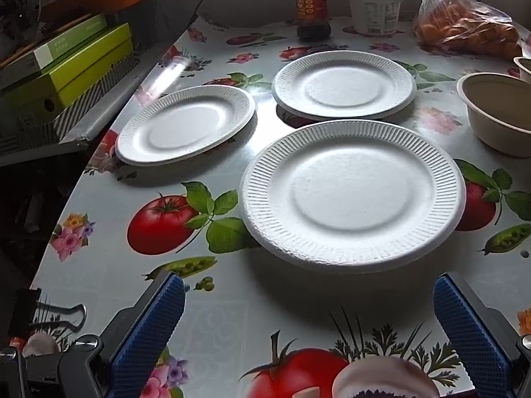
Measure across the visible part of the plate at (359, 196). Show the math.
Physical span ≈ 16.9 cm
Edge pixels: (239, 196), (465, 196)
Span in pixels = 465 - 239 = 226 px
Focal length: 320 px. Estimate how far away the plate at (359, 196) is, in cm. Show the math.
Depth = focal length * physical span / span in pixels = 320 * 16.9 / 226 = 23.9 cm
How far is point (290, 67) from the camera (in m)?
0.419
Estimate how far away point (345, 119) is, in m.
0.315
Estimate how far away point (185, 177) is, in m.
0.297
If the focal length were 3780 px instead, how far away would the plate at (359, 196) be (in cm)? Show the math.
Depth = focal length * physical span / span in pixels = 3780 * 16.9 / 226 = 282.7 cm
